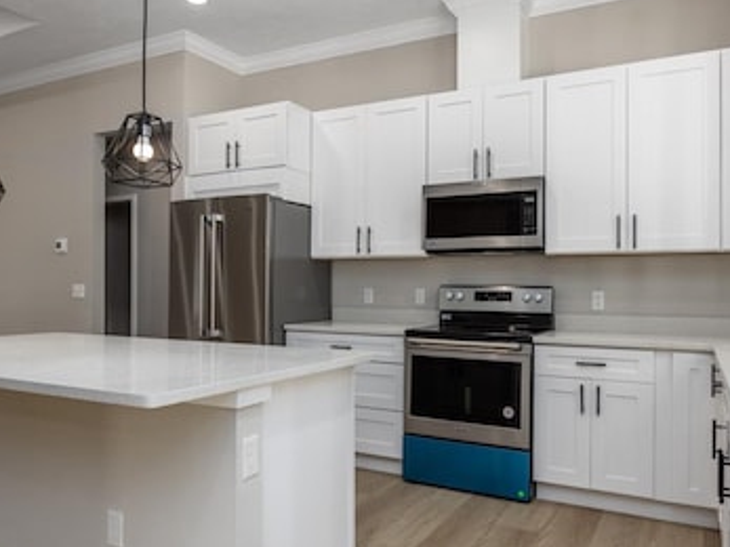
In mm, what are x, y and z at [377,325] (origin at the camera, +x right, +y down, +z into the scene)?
(89, 360, 4140)

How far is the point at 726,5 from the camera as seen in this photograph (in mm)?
3350

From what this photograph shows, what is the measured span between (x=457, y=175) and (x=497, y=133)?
13.5 inches

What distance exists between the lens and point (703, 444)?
282cm

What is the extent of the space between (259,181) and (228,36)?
124 centimetres

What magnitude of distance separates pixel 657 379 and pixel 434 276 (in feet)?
5.28

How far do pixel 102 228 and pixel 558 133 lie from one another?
3581mm

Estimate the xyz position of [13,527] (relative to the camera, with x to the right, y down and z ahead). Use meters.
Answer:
(-1.32, 0.95, 2.24)

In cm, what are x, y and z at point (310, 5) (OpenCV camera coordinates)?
(-36, -178, 398)

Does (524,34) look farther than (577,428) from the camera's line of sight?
Yes

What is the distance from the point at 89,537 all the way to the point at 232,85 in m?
3.75

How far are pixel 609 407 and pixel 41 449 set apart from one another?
257cm

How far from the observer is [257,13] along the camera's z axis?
4.10m

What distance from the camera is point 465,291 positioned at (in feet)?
12.7

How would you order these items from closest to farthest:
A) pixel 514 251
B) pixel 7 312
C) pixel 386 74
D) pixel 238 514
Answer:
pixel 238 514
pixel 514 251
pixel 386 74
pixel 7 312

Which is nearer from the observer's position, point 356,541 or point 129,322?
point 356,541

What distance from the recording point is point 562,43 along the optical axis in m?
3.76

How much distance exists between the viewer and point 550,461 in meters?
3.18

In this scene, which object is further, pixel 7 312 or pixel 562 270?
pixel 7 312

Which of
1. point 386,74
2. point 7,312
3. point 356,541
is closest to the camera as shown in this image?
point 356,541

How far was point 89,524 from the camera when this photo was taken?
6.66 ft

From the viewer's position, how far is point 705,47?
338 cm

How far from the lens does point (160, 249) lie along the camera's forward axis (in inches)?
182
